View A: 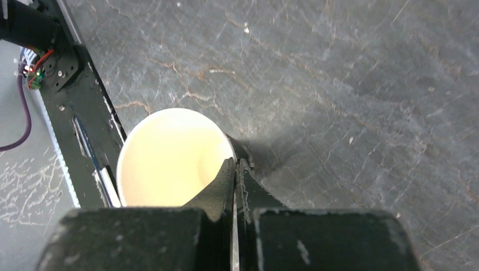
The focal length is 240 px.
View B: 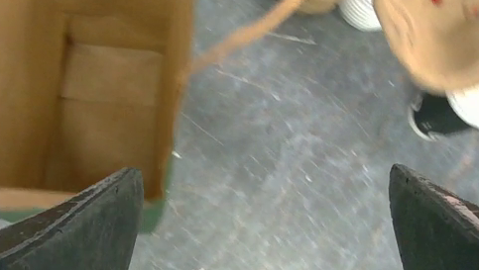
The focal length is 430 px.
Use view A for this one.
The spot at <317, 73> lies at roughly 239 mm from the camera.
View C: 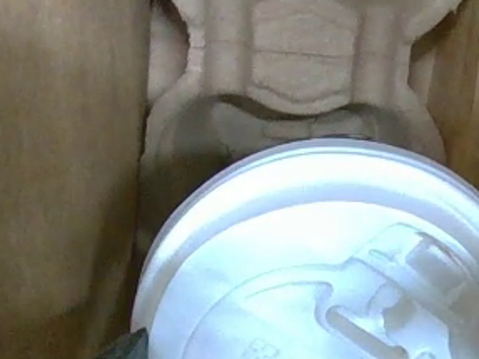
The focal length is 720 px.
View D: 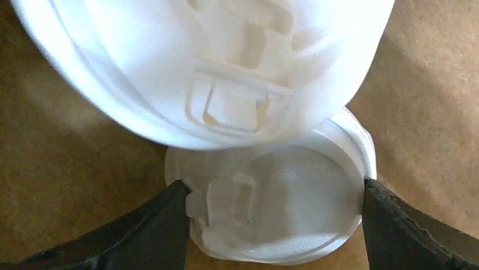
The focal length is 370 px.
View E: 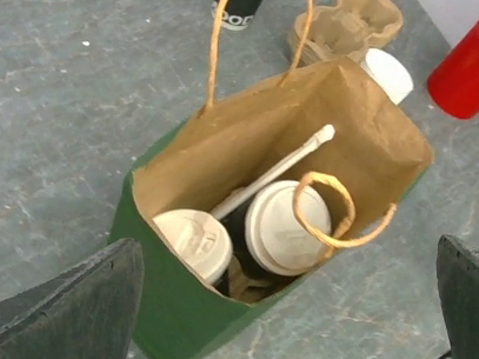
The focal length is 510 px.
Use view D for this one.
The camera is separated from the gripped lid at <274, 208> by 134 mm.
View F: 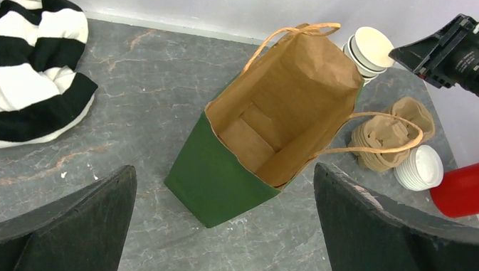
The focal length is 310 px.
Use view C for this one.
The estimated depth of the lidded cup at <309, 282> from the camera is 136 mm.
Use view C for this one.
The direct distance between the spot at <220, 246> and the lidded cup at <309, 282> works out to 18 mm.
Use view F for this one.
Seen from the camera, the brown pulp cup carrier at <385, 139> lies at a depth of 684 mm.
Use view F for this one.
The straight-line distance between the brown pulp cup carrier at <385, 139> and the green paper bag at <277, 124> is 270 mm.
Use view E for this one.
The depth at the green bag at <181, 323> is 376 mm.
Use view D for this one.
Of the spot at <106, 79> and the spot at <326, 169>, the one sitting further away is the spot at <326, 169>.
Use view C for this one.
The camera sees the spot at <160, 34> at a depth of 244 mm.
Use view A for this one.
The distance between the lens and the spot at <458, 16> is 200 mm.
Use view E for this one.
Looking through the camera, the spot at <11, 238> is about 540 mm away.
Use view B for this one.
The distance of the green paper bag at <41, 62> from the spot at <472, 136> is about 552 mm.
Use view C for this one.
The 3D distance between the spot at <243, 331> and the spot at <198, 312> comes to 10 mm.
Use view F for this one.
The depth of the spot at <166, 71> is 610 mm.
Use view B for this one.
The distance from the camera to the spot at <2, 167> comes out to 326 mm.
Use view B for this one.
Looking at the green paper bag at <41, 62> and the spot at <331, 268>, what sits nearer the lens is the green paper bag at <41, 62>.
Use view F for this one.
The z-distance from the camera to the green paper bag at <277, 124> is 577 mm.
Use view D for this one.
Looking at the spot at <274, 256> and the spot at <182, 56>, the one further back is the spot at <274, 256>.
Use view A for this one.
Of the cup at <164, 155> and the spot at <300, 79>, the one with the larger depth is the spot at <300, 79>.
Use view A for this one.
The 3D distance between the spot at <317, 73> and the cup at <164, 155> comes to 163 mm.
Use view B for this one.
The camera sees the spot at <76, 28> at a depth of 456 mm.
